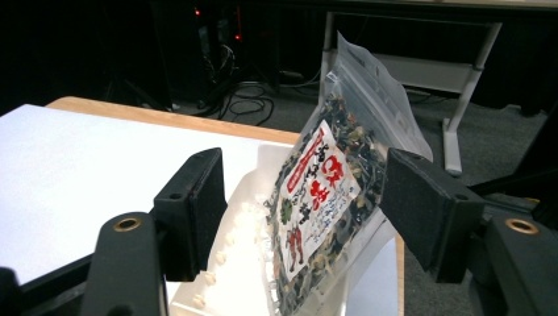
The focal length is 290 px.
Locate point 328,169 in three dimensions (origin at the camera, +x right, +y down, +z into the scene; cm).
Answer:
(4.3, 0.9, 24.6)

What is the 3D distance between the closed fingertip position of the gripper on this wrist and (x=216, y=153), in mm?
35

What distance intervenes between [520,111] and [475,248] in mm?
2215

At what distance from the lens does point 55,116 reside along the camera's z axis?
22.89 inches

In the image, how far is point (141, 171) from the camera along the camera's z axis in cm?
44.9

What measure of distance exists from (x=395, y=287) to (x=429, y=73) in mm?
1424

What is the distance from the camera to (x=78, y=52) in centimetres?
133.0

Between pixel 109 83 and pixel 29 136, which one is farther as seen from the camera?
pixel 109 83

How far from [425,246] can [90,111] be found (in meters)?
0.732

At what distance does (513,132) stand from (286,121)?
126.8cm

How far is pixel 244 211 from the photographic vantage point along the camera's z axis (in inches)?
14.49

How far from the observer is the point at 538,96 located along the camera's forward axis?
5.337ft

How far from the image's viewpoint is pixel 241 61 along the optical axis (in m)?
2.010

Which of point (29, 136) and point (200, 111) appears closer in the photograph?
point (29, 136)

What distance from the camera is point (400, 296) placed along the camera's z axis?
30.7cm

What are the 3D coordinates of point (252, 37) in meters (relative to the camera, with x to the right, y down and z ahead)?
(-0.165, -0.776, 1.824)

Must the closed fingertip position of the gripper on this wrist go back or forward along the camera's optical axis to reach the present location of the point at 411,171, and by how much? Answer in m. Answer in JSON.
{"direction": "back", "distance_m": 0.026}

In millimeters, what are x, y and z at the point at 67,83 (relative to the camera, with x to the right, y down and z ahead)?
(-988, -354, 1333)

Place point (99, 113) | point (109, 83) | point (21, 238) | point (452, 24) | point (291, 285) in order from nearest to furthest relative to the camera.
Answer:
1. point (291, 285)
2. point (21, 238)
3. point (99, 113)
4. point (452, 24)
5. point (109, 83)

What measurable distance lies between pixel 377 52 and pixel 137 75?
1.325 metres

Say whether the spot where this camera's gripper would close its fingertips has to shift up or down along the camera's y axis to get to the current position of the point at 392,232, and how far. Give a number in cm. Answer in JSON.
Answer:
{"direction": "down", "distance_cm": 3.6}

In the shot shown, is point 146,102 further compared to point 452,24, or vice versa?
point 146,102

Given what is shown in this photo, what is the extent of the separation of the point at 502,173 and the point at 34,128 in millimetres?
1717

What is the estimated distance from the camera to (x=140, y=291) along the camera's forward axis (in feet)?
0.161

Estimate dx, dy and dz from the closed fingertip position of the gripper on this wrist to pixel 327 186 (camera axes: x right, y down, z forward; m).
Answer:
(0.033, 0.015, 0.131)

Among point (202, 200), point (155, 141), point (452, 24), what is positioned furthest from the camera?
point (452, 24)

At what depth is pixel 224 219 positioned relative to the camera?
0.332 meters
